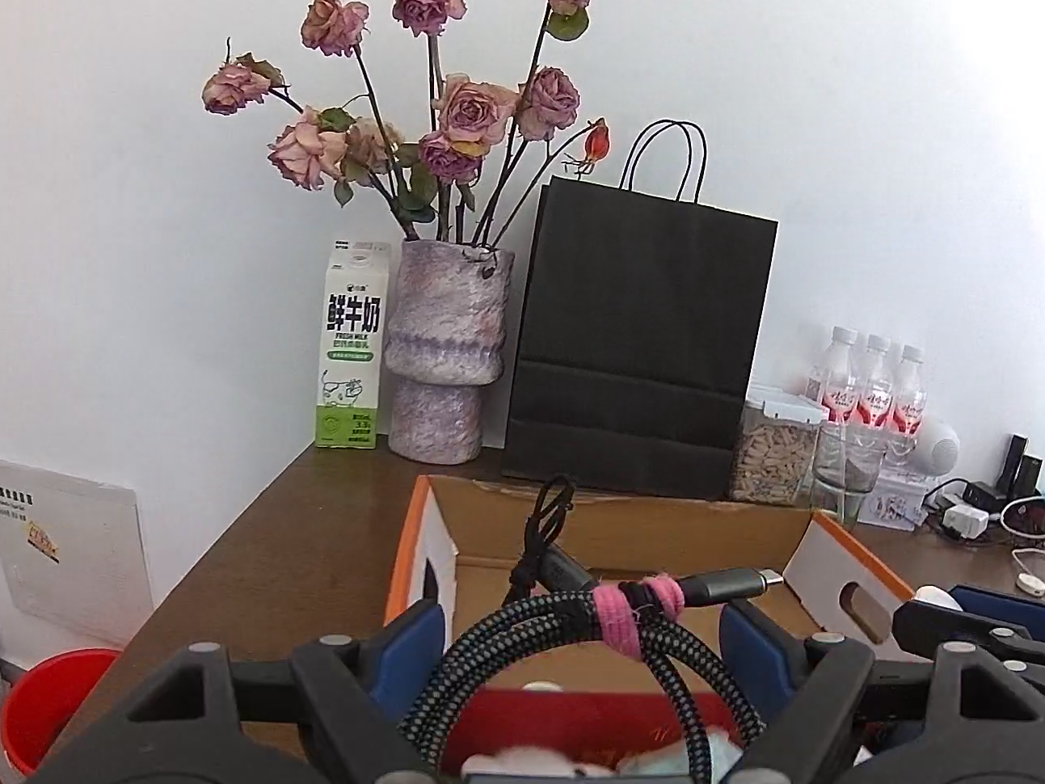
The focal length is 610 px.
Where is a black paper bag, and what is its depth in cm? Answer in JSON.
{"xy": [645, 294], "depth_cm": 61.6}
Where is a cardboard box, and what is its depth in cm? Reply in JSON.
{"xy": [461, 535], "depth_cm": 44.5}
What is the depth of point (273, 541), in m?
0.430
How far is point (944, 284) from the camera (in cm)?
73.9
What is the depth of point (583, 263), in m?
0.603
